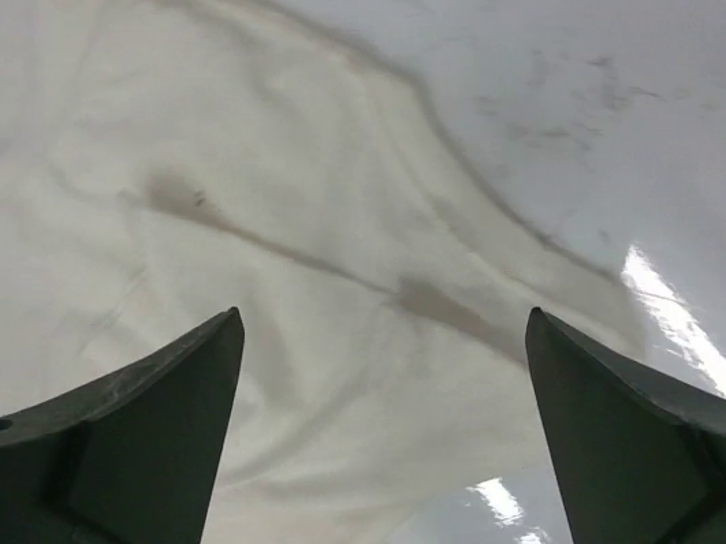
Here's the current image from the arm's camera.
| farther from camera (the spot at pixel <162, 457> vs the spot at pixel <300, 410>) | The spot at pixel <300, 410>. |
| the spot at pixel <235, 360> depth (from camera) | 146 mm. |
| the spot at pixel <347, 33> ↔ the spot at pixel <162, 457> distance | 224 mm. |
| farther from lens, the spot at pixel <52, 330> or the spot at pixel <599, 148> | The spot at pixel <52, 330>. |
| camera-to-spot at pixel <190, 101> distance | 300 mm. |
| viewer distance to the spot at pixel <347, 33> | 262 mm. |
| the spot at pixel <235, 360> → the spot at pixel <599, 148> length | 178 mm. |
| real distance the spot at pixel <52, 330> to the spot at pixel <300, 410> | 183 mm. |
